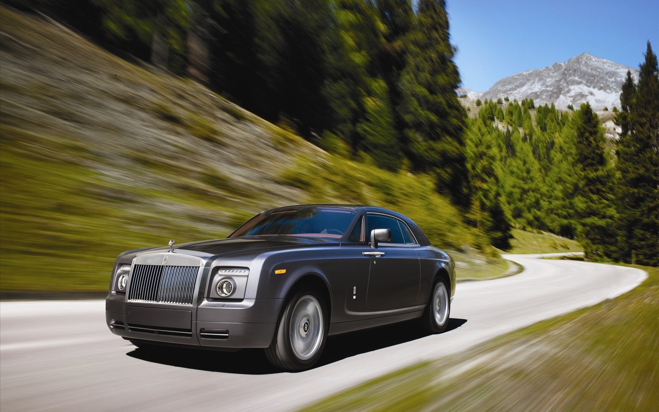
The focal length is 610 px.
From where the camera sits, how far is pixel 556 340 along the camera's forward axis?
7.07 meters

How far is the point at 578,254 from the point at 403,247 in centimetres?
6458

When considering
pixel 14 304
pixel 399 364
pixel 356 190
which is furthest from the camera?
pixel 356 190

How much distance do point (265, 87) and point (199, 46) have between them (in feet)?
15.5

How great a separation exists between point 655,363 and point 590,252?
5858 centimetres

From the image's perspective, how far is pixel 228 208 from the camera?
60.6 ft

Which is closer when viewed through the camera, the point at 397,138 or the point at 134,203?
the point at 134,203

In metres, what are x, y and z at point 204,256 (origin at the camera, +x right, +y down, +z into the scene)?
(-1.07, 0.43, 5.19)

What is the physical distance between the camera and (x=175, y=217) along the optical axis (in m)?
16.0

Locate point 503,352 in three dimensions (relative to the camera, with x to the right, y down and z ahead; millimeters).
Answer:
(1797, 1510, 6250)

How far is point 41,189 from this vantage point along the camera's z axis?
13227 mm

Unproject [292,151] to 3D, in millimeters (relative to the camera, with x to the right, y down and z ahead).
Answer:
(-1686, -2486, 27688)

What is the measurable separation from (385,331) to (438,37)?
34.1 meters

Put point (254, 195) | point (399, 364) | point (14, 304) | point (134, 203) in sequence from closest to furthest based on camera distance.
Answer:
point (399, 364) → point (14, 304) → point (134, 203) → point (254, 195)

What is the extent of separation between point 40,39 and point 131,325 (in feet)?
59.0

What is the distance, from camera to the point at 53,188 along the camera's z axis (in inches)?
533

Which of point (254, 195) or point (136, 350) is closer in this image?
point (136, 350)

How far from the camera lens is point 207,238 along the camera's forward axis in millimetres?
16125

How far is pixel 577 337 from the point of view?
7250mm

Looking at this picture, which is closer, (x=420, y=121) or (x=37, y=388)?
(x=37, y=388)

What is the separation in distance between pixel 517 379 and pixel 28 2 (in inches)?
890

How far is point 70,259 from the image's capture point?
11398 millimetres

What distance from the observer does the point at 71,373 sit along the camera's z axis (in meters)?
4.98
